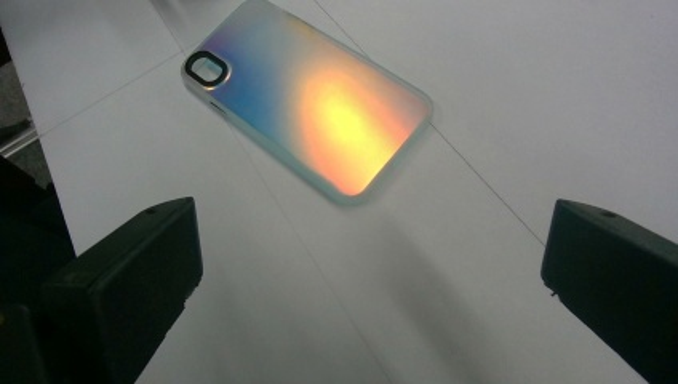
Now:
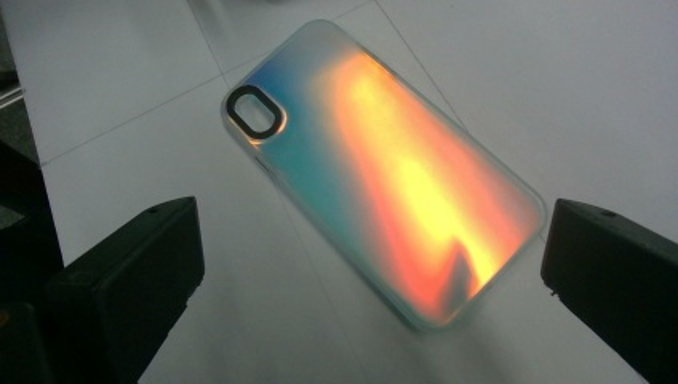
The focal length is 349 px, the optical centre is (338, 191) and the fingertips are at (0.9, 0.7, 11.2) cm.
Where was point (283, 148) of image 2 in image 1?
[230, 89]
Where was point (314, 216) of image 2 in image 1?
[257, 136]
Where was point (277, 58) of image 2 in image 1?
[223, 29]
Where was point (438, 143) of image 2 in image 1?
[347, 69]
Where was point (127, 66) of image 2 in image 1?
[106, 54]
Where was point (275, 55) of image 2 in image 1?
[221, 27]
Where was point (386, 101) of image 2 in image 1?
[307, 46]
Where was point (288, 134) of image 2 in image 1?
[233, 80]
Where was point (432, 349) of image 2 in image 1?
[355, 220]
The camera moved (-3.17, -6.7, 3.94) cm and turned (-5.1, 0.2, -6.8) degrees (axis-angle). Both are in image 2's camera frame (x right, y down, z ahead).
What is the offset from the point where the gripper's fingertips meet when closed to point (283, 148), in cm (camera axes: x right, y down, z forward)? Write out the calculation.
Same point in image 1: (230, 89)
Lens distortion: small
Corrected for the turn = (230, 89) rotated by (5.1, -0.2, 6.8) degrees = (240, 41)
Disparity in y = 41 - 148 = -107 px
Pixels from centre = 41 - 191 = -150 px
Depth = (focal length * move down - pixels from centre * move ahead) / disparity = (349 * (-6.7) - (-150) * 3.94) / (-107) = (-2338.3 - (-591)) / (-107) = -1747.3 / (-107) = 16.3 cm
Right of the camera = (x - centre x) * depth / focal length = (283 - 338) * 16.3 / 349 = -2.6 cm
Down from the camera = (y - centre y) * depth / focal length = (148 - 191) * 16.3 / 349 = -2.0 cm
From the fingertips = (right, down, depth) - fingertips = (-2.6, -2.0, 16.3) - (0.9, 0.7, 11.2) = (-3.5, -2.7, 5.1) cm
Between the fingers? no
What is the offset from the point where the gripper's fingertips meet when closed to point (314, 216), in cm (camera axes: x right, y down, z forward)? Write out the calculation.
Same point in image 1: (257, 136)
Lens distortion: small
Corrected for the turn = (257, 136) rotated by (5.1, -0.2, 6.8) degrees = (263, 94)
Disparity in y = 94 - 216 = -122 px
Pixels from centre = 94 - 191 = -97 px
Depth = (focal length * move down - pixels from centre * move ahead) / disparity = (349 * (-6.7) - (-97) * 3.94) / (-122) = (-2338.3 - (-382.18)) / (-122) = -1956.12 / (-122) = 16.0 cm
Right of the camera = (x - centre x) * depth / focal length = (314 - 338) * 16.0 / 349 = -1.1 cm
Down from the camera = (y - centre y) * depth / focal length = (216 - 191) * 16.0 / 349 = 1.1 cm
From the fingertips = (right, down, depth) - fingertips = (-1.1, 1.1, 16.0) - (0.9, 0.7, 11.2) = (-2.0, 0.4, 4.8) cm
Between the fingers? no
